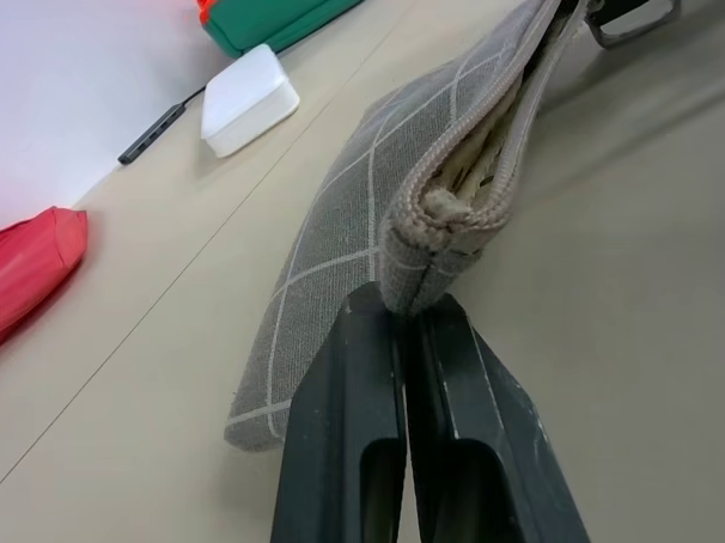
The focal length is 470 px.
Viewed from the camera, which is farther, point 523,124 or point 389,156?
point 389,156

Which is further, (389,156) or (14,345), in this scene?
(14,345)

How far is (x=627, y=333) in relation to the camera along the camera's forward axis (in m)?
0.12

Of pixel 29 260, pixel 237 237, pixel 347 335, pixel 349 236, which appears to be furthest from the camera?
pixel 29 260

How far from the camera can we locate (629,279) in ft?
0.44

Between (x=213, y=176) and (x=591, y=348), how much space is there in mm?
351

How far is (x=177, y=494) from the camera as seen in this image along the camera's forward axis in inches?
6.43

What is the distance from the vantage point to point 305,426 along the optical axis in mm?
62

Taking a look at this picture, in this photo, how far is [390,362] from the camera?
68 mm

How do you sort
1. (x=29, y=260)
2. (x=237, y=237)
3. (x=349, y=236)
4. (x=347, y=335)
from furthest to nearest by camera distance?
(x=29, y=260), (x=237, y=237), (x=349, y=236), (x=347, y=335)

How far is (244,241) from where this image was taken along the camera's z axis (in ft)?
0.94

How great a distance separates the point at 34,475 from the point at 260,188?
0.21 metres

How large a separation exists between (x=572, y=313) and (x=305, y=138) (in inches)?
10.38

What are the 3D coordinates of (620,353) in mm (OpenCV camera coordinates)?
(66, 21, 120)

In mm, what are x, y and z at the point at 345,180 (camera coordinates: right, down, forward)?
(-7, -34, 176)

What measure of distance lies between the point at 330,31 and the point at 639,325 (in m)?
0.52

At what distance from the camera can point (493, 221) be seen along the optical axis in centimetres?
6.6

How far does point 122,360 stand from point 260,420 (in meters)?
0.16

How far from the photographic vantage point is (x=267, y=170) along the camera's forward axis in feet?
1.14

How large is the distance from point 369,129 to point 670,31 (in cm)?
13.8

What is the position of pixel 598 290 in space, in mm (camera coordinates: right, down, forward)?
(69, 5, 137)

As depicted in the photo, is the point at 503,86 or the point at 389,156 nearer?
the point at 503,86

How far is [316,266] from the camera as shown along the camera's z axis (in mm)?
159
